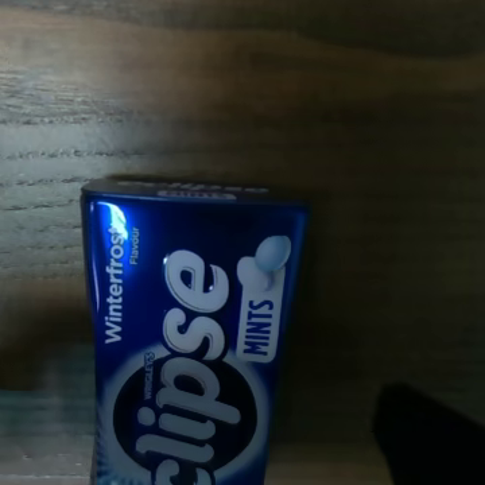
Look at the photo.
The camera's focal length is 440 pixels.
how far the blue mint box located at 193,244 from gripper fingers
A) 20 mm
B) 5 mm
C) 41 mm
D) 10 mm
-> C)
